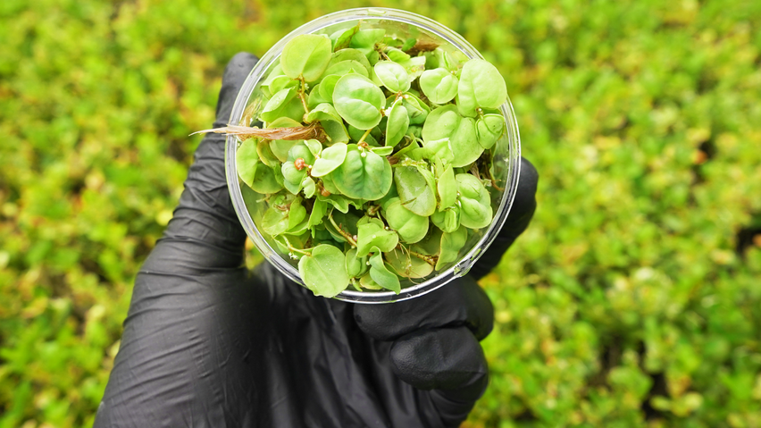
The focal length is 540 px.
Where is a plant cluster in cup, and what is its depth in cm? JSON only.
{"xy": [372, 155], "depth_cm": 14.8}
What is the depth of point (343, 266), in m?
0.160
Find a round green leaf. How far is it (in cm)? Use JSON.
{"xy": [454, 133], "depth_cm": 16.0}
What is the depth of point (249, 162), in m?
0.165
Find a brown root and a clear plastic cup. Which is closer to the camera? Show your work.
Brown root: pixel (271, 132), depth ≈ 15.2 cm
Clear plastic cup: pixel (499, 165), depth ≈ 19.1 cm
Comparison: 15.2 < 19.1
Closer to the camera: brown root
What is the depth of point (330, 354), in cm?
25.0
